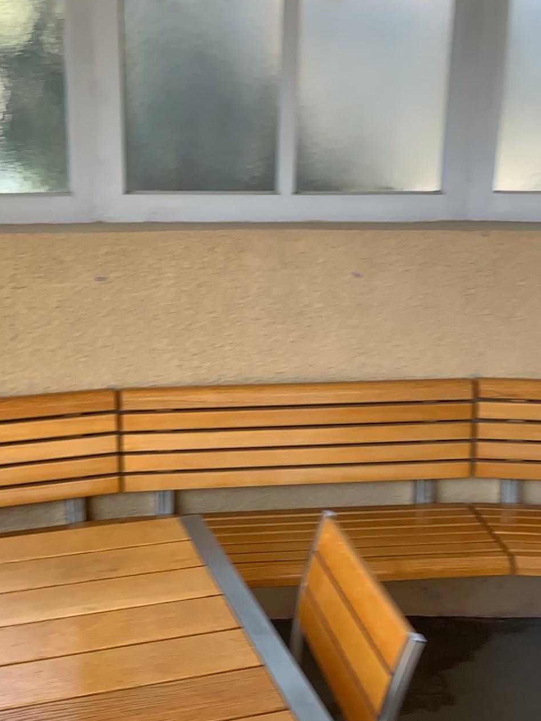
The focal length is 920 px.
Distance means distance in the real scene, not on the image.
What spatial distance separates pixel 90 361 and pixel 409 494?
1057 mm

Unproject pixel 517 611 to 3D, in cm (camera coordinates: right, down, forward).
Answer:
(79, 81, 301)

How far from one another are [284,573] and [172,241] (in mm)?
970

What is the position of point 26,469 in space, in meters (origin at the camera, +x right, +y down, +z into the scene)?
(-0.69, 0.31, 2.56)

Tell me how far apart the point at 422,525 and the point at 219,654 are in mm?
1245

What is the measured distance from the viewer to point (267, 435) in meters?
2.73

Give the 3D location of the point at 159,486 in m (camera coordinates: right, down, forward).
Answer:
(-0.32, 0.37, 2.68)

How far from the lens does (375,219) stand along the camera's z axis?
8.91ft

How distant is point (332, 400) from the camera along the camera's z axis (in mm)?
2745

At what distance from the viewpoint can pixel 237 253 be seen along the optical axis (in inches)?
105

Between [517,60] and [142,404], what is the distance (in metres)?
1.52

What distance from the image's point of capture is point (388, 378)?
2837 mm

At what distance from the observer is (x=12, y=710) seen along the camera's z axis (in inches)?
52.7

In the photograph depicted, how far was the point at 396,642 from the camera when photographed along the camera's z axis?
1.53 m

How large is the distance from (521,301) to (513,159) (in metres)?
0.44

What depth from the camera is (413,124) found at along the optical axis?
2.81 m

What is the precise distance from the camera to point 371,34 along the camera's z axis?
8.93 feet

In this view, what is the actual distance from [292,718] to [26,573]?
64 cm
